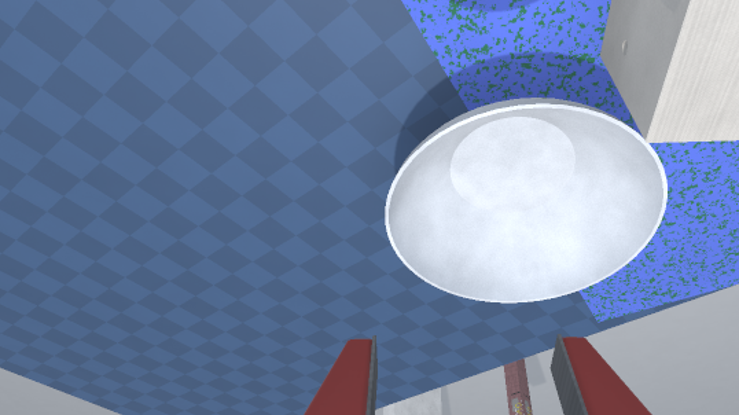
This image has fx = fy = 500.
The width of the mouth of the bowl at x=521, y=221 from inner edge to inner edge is 5.6 inches.
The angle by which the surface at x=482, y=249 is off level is 48°.
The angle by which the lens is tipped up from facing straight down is 44°.
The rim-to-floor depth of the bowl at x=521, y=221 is 1.7 inches.
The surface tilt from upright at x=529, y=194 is 90°.
